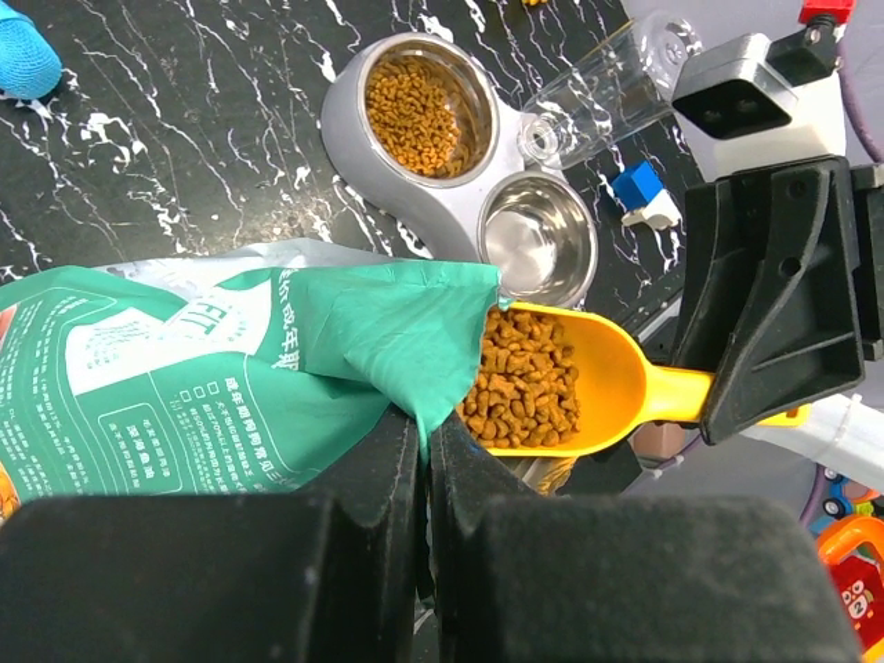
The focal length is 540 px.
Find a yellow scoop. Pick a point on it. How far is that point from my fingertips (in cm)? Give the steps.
Where the fingertips would meet: pixel (425, 402), depth ≈ 14.9 cm
Yellow scoop: pixel (625, 392), depth ≈ 22.7 cm
Forward = object depth − fingertip depth = 22.7 − 14.9 = 7.8 cm
Right of the fingertips ≈ 8.3 cm
Down from the fingertips ≈ 0.6 cm
Total distance = √(forward² + right² + down²) = √(7.8² + 8.3² + 0.6²) = 11.4 cm
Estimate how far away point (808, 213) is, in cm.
22.3
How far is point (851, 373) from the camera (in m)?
0.241
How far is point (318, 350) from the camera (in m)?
0.160
